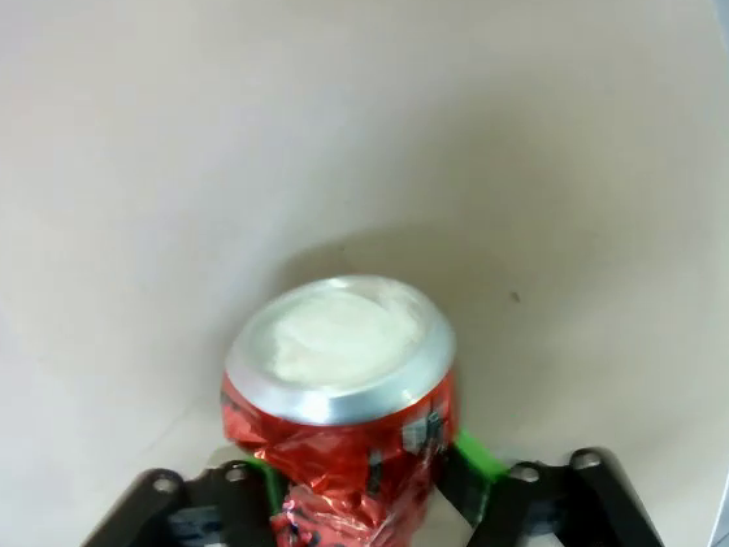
[INFO] point <396, 320> range from camera (centimeters): 10.7
[INFO] point <421, 47> camera distance (centimeters): 11.0
[INFO] depth to point <576, 109> (centimeters): 11.4
[INFO] distance from camera to point <274, 316> (centimeters): 11.2
[INFO] point <573, 217> observed depth (centimeters): 12.6
[INFO] camera range to point <698, 142> (centimeters): 11.5
[INFO] range to point <441, 478> (centimeters): 12.0
